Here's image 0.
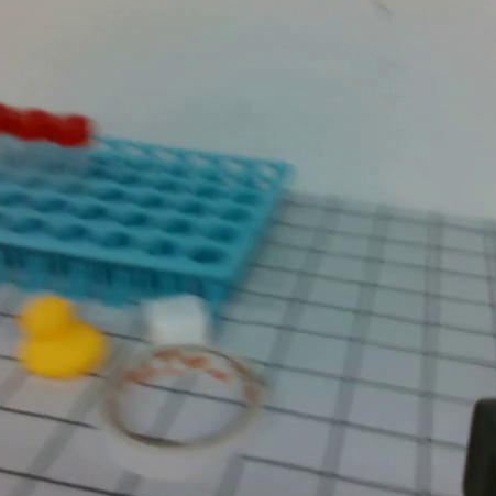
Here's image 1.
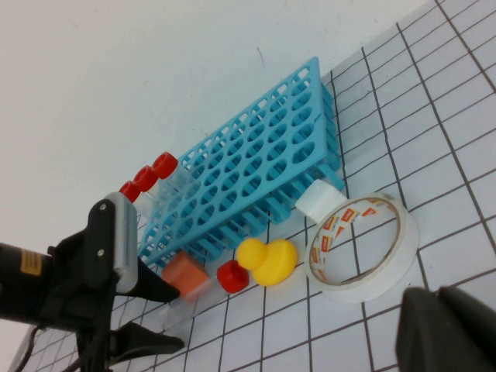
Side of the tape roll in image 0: left.
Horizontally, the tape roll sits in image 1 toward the right.
